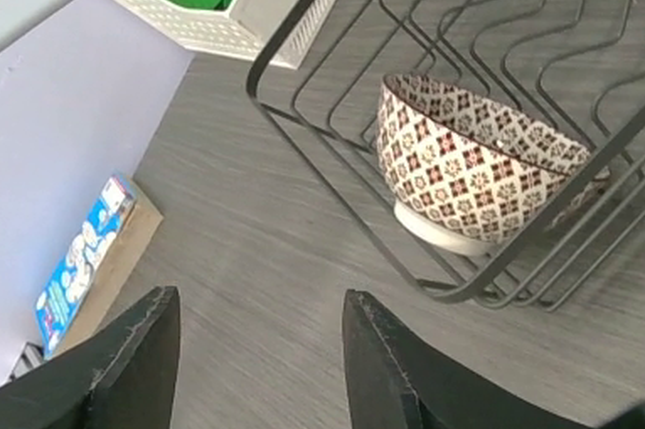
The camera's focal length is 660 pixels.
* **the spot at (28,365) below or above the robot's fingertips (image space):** Below.
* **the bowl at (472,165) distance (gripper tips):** 15 cm.
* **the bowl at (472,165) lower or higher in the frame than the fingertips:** Higher.
